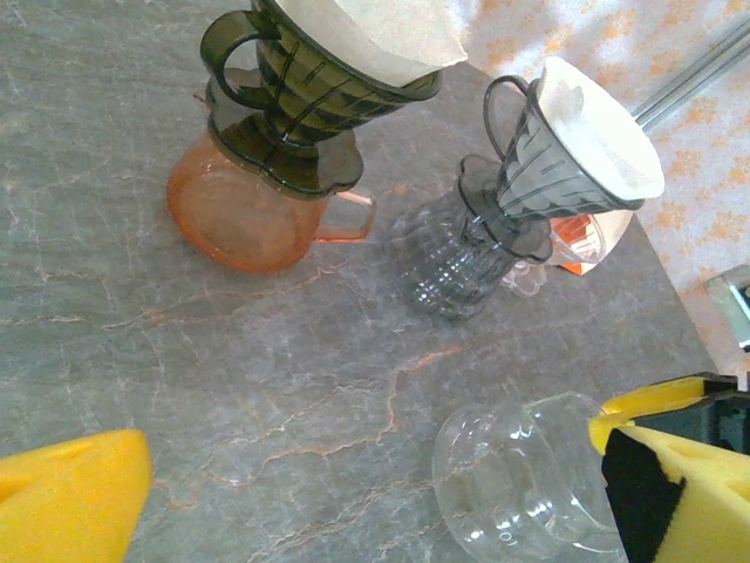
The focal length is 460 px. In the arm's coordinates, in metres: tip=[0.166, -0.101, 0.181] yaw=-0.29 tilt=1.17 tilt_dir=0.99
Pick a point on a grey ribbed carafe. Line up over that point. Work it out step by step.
Grey ribbed carafe: at (451, 258)
Going straight down, the gripper lands at: (167, 542)
Gap right in the picture ≈ 0.142 m
Gap up in the picture ≈ 0.191 m
Picture right, in the arm's axes = (cos(yaw), sin(yaw)) = (cos(-0.29), sin(-0.29)) = (0.958, -0.286)
Picture up, in the arm's axes = (-sin(yaw), cos(yaw)) = (0.286, 0.958)
Move = gap right · picture right + gap up · picture up = 0.142 · (0.958, -0.286) + 0.191 · (0.286, 0.958) = (0.191, 0.142) m
Target = tip + move = (0.166, -0.101) + (0.191, 0.142) = (0.357, 0.041) m
Length of the move = √(0.191² + 0.142²) = 0.238 m
Lined up before the move (within 0.02 m)? 0.238 ≥ 0.02, so no
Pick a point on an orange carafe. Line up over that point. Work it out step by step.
Orange carafe: at (252, 211)
Going straight down, the gripper lands at: (167, 542)
Gap right in the picture ≈ 0.003 m
Gap up in the picture ≈ 0.206 m
Picture right, in the arm's axes = (cos(yaw), sin(yaw)) = (cos(-0.29), sin(-0.29)) = (0.958, -0.286)
Picture up, in the arm's axes = (-sin(yaw), cos(yaw)) = (0.286, 0.958)
Move = gap right · picture right + gap up · picture up = 0.003 · (0.958, -0.286) + 0.206 · (0.286, 0.958) = (0.062, 0.196) m
Target = tip + move = (0.166, -0.101) + (0.062, 0.196) = (0.228, 0.095) m
Length of the move = √(0.062² + 0.196²) = 0.206 m
Lined up before the move (within 0.02 m)? 0.206 ≥ 0.02, so no
